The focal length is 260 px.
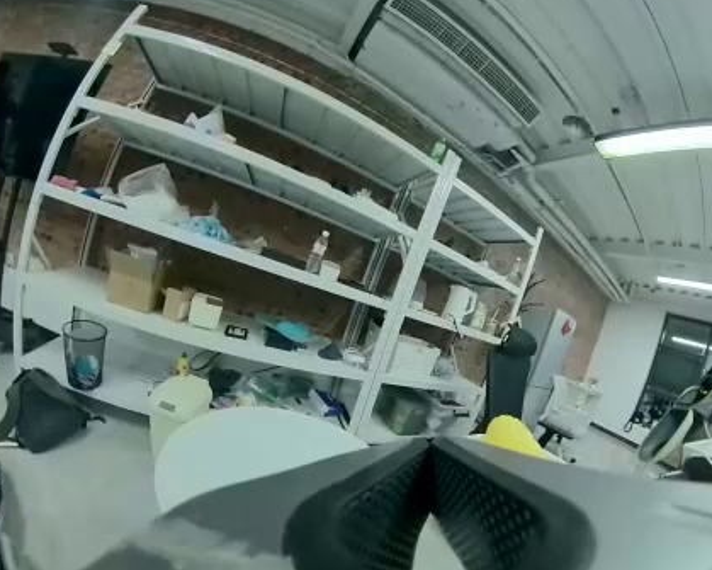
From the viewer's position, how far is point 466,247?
6.984ft

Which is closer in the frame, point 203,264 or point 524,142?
point 203,264

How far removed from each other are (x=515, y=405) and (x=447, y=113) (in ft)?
6.861

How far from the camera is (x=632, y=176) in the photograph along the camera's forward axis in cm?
136.2

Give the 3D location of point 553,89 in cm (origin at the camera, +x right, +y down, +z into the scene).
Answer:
(128.1, -144.2, 122.8)

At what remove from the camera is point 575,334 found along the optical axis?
9.494 ft

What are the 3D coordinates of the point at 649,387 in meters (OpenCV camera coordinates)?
(4.537, 1.586, 2.173)

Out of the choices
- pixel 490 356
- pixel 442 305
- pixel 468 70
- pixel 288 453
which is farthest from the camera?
pixel 442 305

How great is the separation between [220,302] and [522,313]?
8.260 feet

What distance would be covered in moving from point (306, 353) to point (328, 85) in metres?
1.838

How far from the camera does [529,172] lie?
5.849 ft

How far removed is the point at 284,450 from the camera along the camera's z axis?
547 millimetres

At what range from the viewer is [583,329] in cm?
296.7

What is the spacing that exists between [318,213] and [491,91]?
1.390m

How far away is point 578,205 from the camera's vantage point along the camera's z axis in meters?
2.157

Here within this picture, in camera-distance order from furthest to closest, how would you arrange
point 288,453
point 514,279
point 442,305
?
point 442,305
point 514,279
point 288,453

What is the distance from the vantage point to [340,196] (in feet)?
3.933

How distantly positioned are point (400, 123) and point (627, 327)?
189.29 inches

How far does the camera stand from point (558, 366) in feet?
6.493

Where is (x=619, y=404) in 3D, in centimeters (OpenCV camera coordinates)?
(416.4, 192.7, 249.1)

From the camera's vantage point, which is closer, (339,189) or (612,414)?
(339,189)

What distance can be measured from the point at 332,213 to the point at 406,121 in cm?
105.3

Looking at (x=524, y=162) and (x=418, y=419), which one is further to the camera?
(x=524, y=162)
